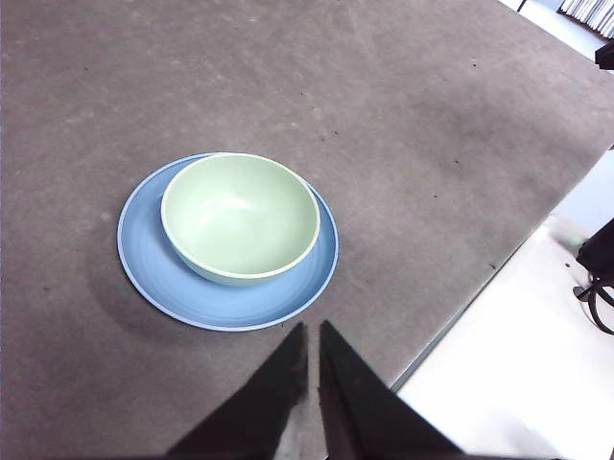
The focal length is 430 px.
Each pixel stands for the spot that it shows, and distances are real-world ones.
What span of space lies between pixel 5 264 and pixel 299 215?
0.836ft

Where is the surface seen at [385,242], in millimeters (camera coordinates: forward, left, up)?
(471, -77, -14)

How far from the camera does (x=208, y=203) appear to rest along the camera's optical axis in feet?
1.397

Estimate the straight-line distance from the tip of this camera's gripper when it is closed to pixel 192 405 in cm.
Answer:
25.5

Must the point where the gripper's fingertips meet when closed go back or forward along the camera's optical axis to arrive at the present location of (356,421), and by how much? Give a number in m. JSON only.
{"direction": "back", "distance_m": 0.049}

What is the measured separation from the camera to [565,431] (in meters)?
0.396

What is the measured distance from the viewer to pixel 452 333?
1.407 feet

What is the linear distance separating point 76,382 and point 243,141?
304 millimetres

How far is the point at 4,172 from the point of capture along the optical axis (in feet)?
1.368

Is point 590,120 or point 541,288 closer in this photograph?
point 541,288

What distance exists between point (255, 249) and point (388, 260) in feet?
0.461

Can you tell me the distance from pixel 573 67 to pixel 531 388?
67.7cm

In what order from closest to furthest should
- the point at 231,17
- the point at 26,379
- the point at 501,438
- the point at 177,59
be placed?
the point at 26,379 < the point at 501,438 < the point at 177,59 < the point at 231,17

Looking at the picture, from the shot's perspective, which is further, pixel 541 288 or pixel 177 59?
pixel 177 59

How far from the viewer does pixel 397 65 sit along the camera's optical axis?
688mm

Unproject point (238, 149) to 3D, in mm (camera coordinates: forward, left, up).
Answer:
(506, 88, 95)

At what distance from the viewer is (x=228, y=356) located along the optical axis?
0.364 meters

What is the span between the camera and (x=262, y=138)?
52.3cm

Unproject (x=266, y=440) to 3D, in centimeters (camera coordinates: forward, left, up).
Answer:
(7.0, 0.8, -3.4)

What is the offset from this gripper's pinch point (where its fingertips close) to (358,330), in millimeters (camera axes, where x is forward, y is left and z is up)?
(281, -40, -63)

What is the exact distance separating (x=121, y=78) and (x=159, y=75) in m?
0.045

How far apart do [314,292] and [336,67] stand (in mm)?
391

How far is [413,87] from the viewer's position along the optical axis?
26.03 inches

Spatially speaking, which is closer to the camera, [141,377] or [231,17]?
[141,377]

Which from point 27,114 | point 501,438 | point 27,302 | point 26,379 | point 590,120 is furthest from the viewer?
point 590,120

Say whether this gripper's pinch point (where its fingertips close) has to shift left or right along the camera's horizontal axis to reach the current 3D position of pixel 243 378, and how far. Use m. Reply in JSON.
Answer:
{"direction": "left", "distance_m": 0.059}

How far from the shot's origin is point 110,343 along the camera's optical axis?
348 millimetres
